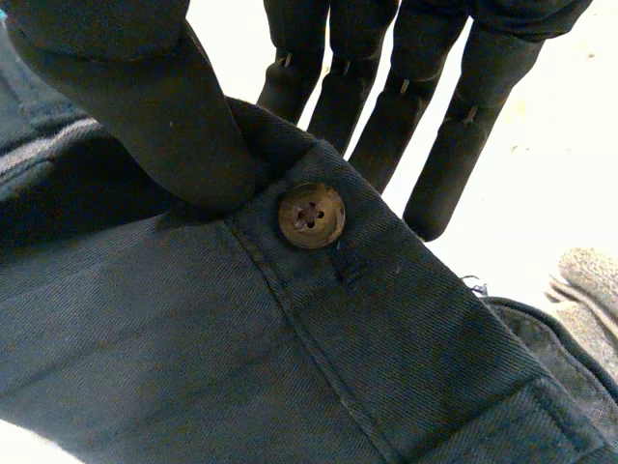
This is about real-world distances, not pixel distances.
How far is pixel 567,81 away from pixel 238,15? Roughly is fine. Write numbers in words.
Fifty-one centimetres.
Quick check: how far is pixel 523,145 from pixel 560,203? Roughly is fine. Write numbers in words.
Eleven centimetres.
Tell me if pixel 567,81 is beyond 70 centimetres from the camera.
Nope.
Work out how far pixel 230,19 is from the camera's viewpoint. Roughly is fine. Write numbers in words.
Sixty-three centimetres.
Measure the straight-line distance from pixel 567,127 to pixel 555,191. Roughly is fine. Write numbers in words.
Ten centimetres.
